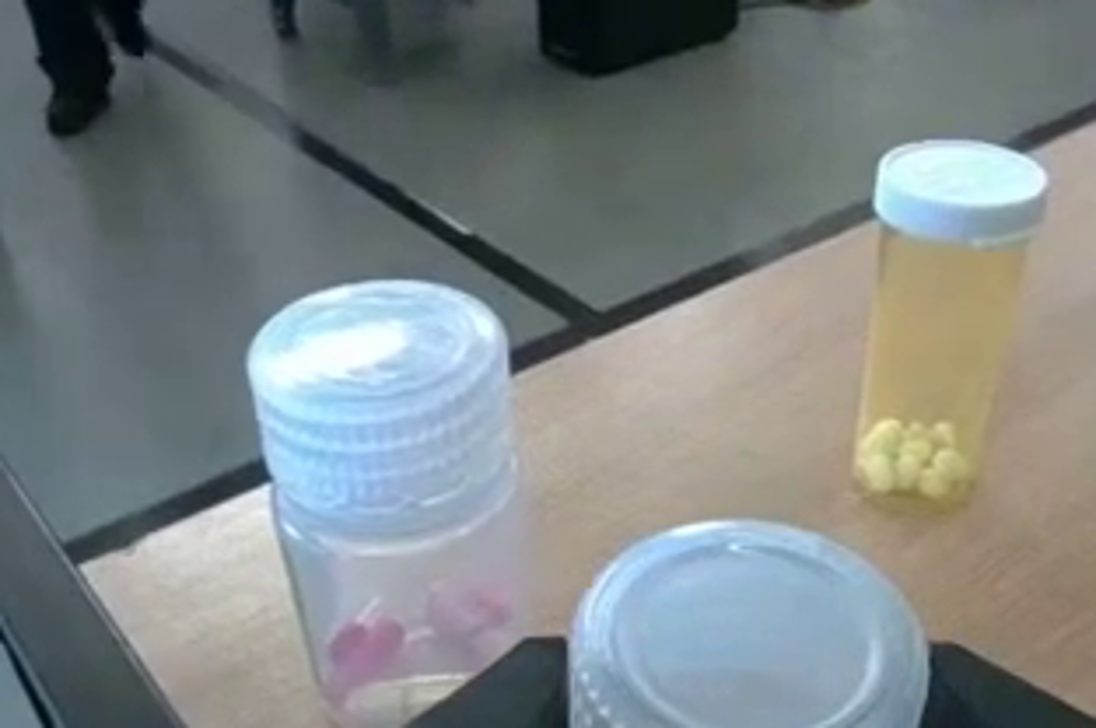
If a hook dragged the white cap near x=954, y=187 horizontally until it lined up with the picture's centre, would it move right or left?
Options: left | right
left

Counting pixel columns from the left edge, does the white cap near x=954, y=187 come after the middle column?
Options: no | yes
yes

